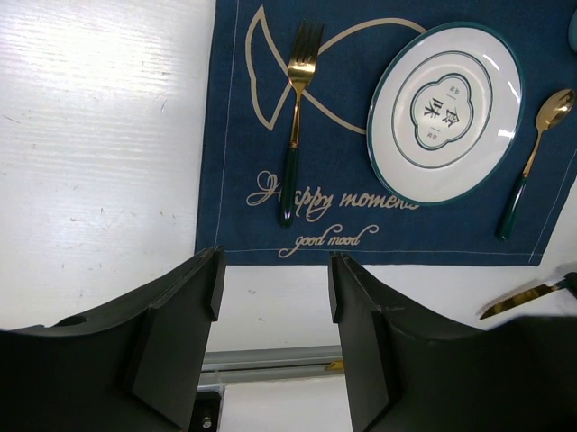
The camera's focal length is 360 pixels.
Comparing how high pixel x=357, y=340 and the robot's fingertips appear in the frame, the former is lower.
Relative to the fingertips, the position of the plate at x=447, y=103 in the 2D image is higher.
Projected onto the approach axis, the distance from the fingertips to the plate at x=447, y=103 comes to 241mm.
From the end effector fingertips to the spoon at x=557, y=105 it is 413mm.
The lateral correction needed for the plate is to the right.
